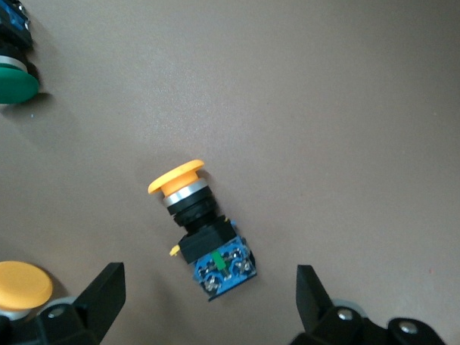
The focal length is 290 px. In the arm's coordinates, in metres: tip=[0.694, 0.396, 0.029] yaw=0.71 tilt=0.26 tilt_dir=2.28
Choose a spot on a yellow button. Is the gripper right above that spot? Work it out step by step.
Yellow button: pixel (20, 287)
Going straight down, the gripper lands at: (214, 268)
Offset right in the image ≈ -0.112 m
Offset up in the image ≈ -0.009 m
Image right, in the arm's axes = (cos(yaw), sin(yaw)) = (cos(0.71), sin(0.71)) = (0.758, 0.652)
Image up, in the arm's axes = (-sin(yaw), cos(yaw)) = (-0.652, 0.758)
Move = offset right × image right + offset up × image up = -0.112 × (0.758, 0.652) + (-0.009) × (-0.652, 0.758) = (-0.079, -0.080) m
New position = tip + move = (0.694, 0.396) + (-0.079, -0.080) = (0.615, 0.316) m
Distance to move = √((-0.079)² + (-0.080)²) = 0.112 m
Lined up (within 0.02 m)? 0.112 ≥ 0.02, so no
